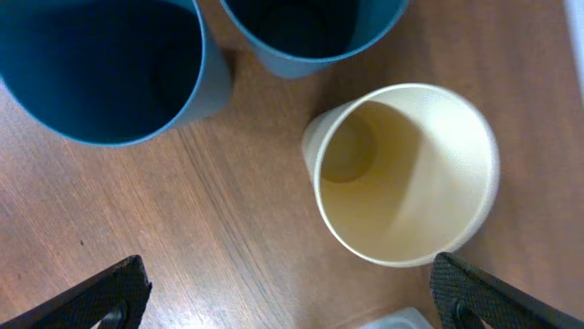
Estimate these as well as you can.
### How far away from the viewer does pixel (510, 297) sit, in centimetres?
~6.5 cm

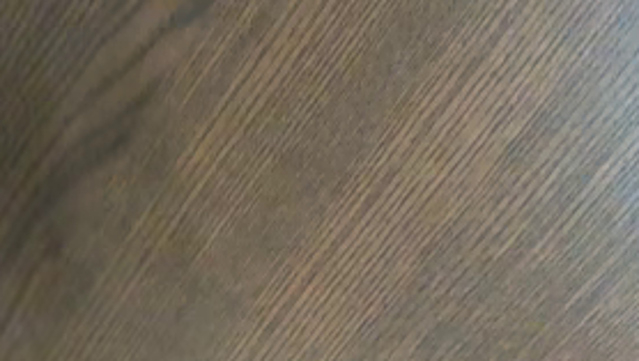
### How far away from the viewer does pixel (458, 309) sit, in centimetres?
~23.9 cm

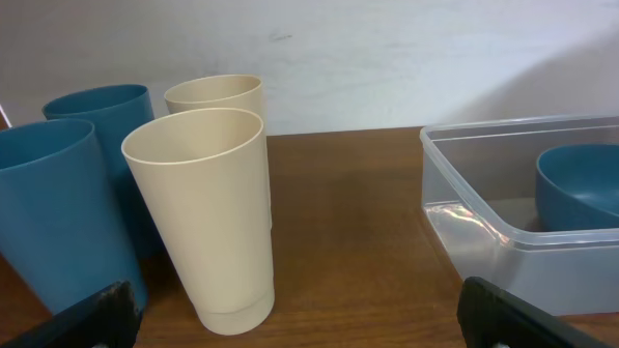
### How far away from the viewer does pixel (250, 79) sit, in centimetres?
~33.4 cm

